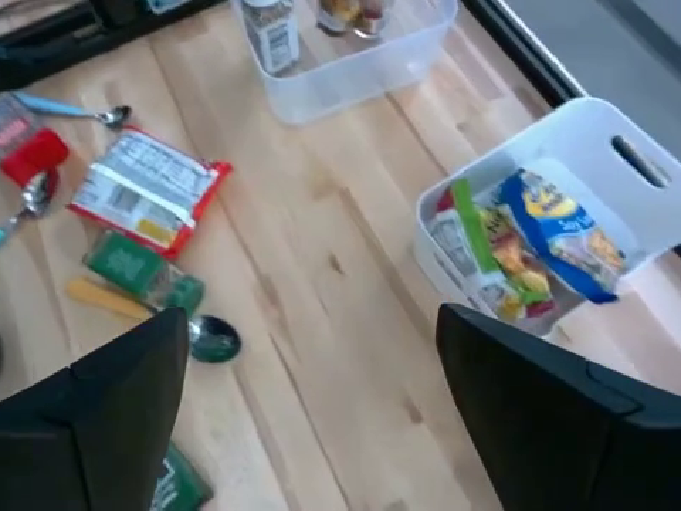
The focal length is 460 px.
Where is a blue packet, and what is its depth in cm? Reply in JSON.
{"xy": [571, 243], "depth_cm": 33.4}
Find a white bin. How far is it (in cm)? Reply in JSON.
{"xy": [649, 215], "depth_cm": 38.9}
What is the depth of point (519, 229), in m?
0.32
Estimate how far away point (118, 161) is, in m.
0.45
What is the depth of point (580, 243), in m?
0.34
